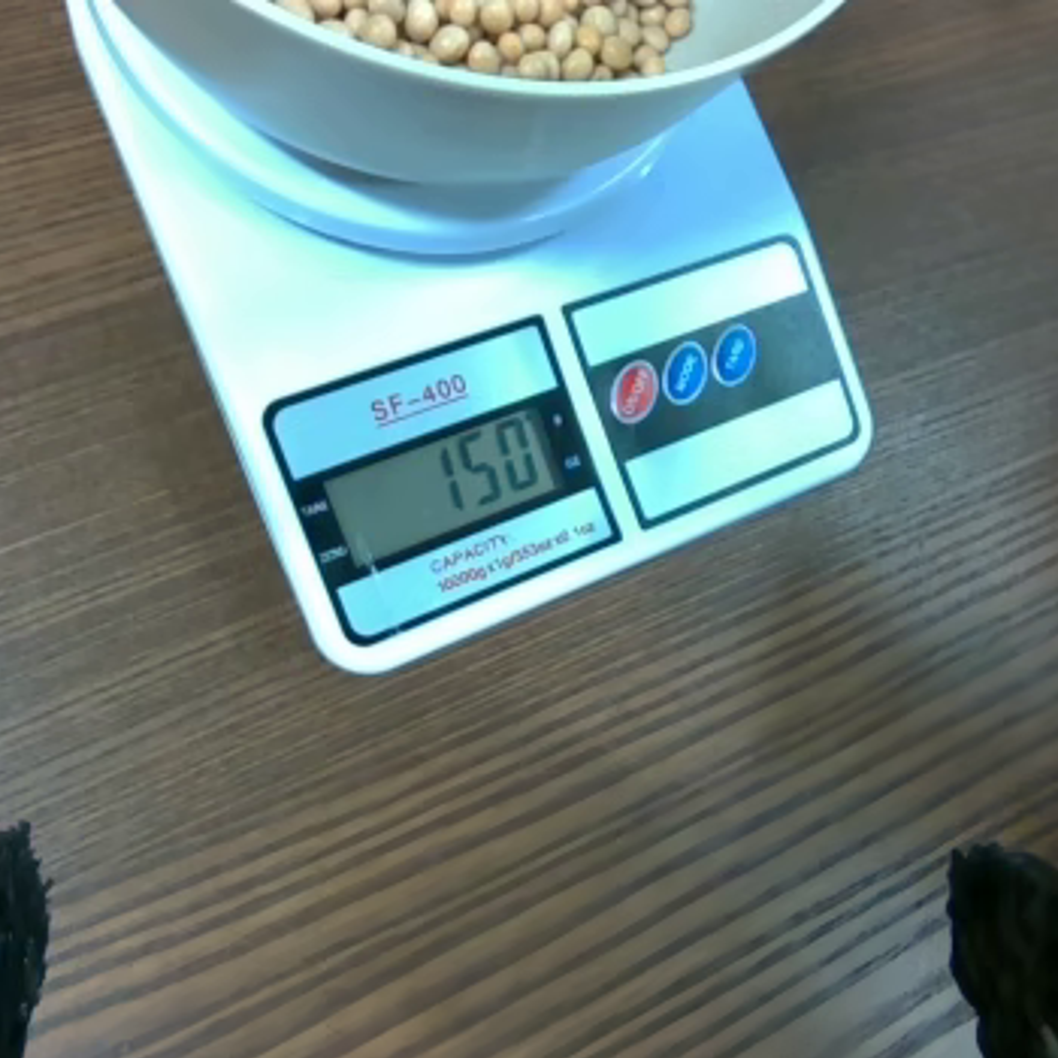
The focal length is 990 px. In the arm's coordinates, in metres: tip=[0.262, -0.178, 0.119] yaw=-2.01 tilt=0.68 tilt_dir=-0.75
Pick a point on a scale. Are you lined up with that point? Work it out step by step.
Scale: pixel (536, 379)
Going straight down, the gripper lands at: (380, 799)
Error right in the picture ≈ 0.030 m
Error up in the picture ≈ 0.095 m
Picture right, in the arm's axes = (cos(yaw), sin(yaw)) = (cos(-2.01), sin(-2.01)) = (-0.425, -0.905)
Picture up, in the arm's axes = (-sin(yaw), cos(yaw)) = (0.905, -0.425)
Move = error right × picture right + error up × picture up = 0.030 × (-0.425, -0.905) + 0.095 × (0.905, -0.425) = (0.073, -0.068) m
Target = tip + move = (0.262, -0.178) + (0.073, -0.068) = (0.335, -0.246) m
Distance to move = √(0.073² + (-0.068)²) = 0.100 m
Lined up (within 0.02 m)? 0.100 ≥ 0.02, so no
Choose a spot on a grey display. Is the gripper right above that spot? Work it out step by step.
Grey display: pixel (464, 479)
Going straight down, the gripper lands at: (380, 799)
Error right in the picture ≈ 0.014 m
Error up in the picture ≈ 0.071 m
Picture right, in the arm's axes = (cos(yaw), sin(yaw)) = (cos(-2.01), sin(-2.01)) = (-0.425, -0.905)
Picture up, in the arm's axes = (-sin(yaw), cos(yaw)) = (0.905, -0.425)
Move = error right × picture right + error up × picture up = 0.014 × (-0.425, -0.905) + 0.071 × (0.905, -0.425) = (0.058, -0.043) m
Target = tip + move = (0.262, -0.178) + (0.058, -0.043) = (0.320, -0.221) m
Distance to move = √(0.058² + (-0.043)²) = 0.072 m
Lined up (within 0.02 m)? 0.072 ≥ 0.02, so no
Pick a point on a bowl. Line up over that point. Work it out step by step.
Bowl: pixel (403, 119)
Going straight down, the gripper lands at: (380, 799)
Error right in the picture ≈ -0.009 m, ignoring height (the point only appears right of the landing spot because of the viewpoint)
Error up in the picture ≈ 0.109 m
Picture right, in the arm's axes = (cos(yaw), sin(yaw)) = (cos(-2.01), sin(-2.01)) = (-0.425, -0.905)
Picture up, in the arm's axes = (-sin(yaw), cos(yaw)) = (0.905, -0.425)
Move = error right × picture right + error up × picture up = -0.009 × (-0.425, -0.905) + 0.109 × (0.905, -0.425) = (0.102, -0.038) m
Target = tip + move = (0.262, -0.178) + (0.102, -0.038) = (0.364, -0.216) m
Distance to move = √(0.102² + (-0.038)²) = 0.109 m
Lined up already (within 0.02 m)? 0.109 ≥ 0.02, so no
